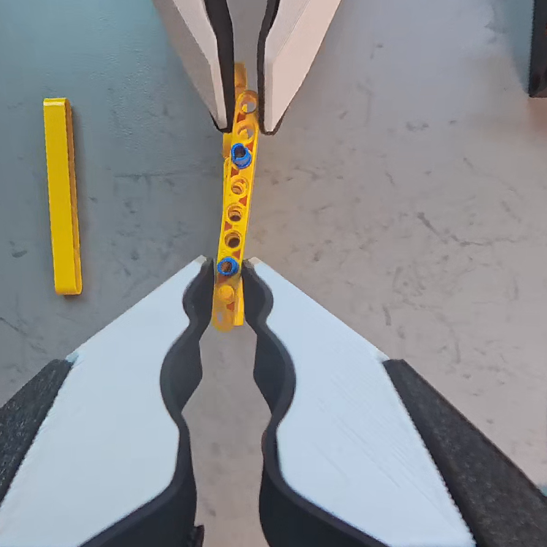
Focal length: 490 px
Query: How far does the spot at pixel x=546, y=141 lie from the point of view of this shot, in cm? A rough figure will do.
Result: 20 cm.
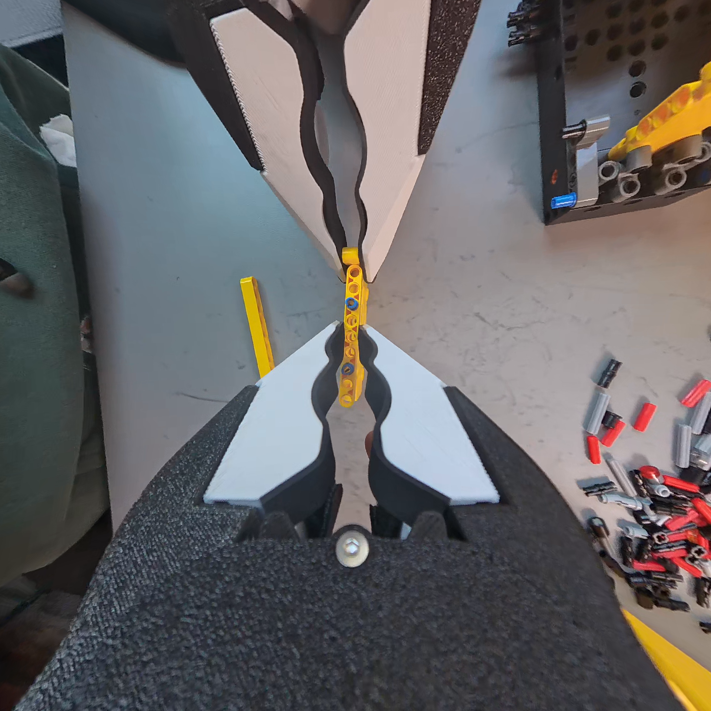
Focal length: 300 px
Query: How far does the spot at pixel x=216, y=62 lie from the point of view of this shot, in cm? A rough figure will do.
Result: 10 cm.
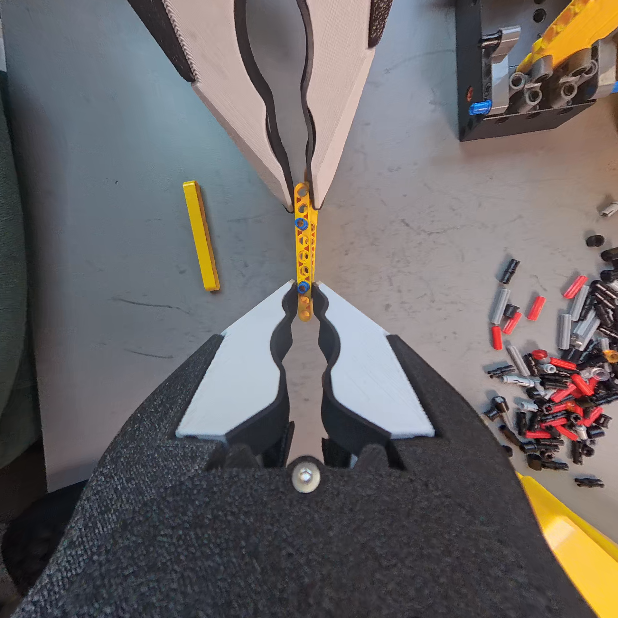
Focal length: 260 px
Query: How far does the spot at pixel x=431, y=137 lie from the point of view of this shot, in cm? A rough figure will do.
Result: 16 cm.
